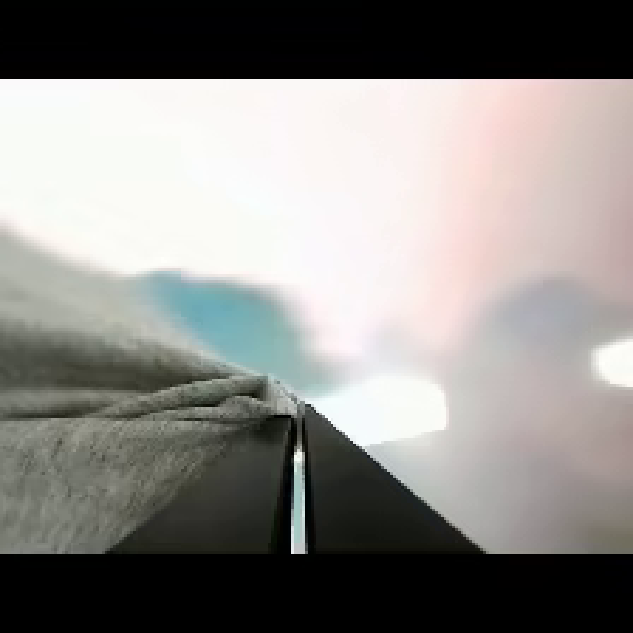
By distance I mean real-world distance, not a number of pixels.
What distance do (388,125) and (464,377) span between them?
142 mm

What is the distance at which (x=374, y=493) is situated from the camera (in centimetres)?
11.8

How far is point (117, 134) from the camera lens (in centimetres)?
35.2

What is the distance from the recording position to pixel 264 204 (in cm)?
35.4

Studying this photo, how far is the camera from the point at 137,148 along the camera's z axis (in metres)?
0.35

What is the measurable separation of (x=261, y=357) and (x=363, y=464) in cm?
23.6

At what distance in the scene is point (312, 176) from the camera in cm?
34.6

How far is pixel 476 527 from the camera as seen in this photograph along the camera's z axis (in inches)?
14.51

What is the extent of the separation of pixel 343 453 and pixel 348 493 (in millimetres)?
19

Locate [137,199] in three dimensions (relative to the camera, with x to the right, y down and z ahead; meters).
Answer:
(-0.083, -0.067, 0.356)

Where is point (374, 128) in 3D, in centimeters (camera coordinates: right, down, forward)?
(3.9, -9.8, 33.6)

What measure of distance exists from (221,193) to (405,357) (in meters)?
0.13

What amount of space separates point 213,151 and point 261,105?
0.110 feet

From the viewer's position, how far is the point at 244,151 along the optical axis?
0.35 m

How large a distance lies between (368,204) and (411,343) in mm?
79

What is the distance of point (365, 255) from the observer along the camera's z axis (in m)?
0.36

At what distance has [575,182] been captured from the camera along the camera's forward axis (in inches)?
13.33

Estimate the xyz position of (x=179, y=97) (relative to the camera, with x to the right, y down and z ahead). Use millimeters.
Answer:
(-59, -118, 348)
